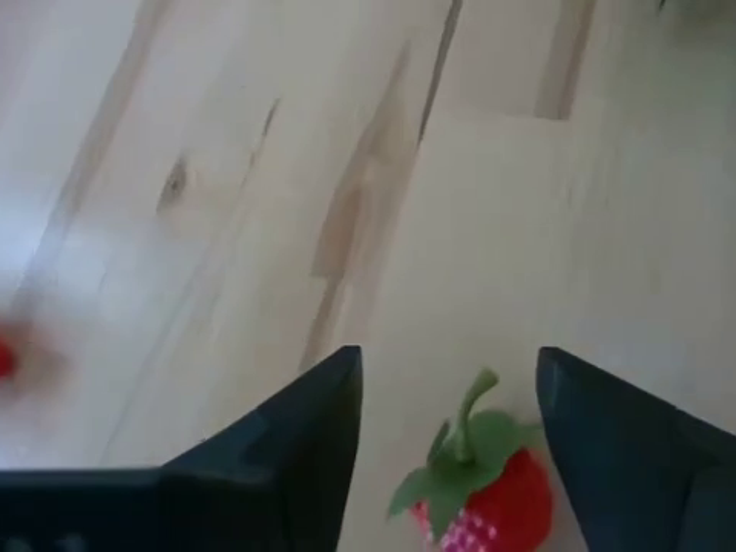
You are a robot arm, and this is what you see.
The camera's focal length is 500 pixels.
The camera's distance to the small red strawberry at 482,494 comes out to 110 millimetres.
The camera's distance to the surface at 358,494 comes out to 135 millimetres.
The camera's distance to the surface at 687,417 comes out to 69 millimetres.
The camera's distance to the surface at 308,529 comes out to 70 millimetres.
